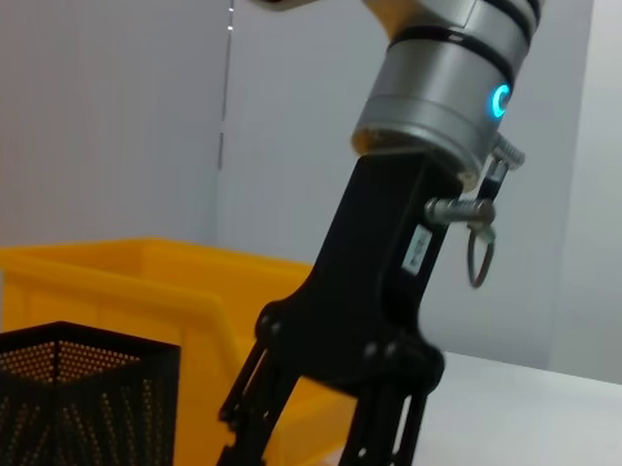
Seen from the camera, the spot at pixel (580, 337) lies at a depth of 232.3 centimeters.
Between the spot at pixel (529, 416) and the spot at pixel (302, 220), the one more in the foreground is the spot at pixel (529, 416).
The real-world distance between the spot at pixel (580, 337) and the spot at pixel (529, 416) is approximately 182.3 centimeters.
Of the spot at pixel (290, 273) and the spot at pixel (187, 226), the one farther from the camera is the spot at pixel (187, 226).
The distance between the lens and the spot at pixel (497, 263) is 82.4 centimeters.
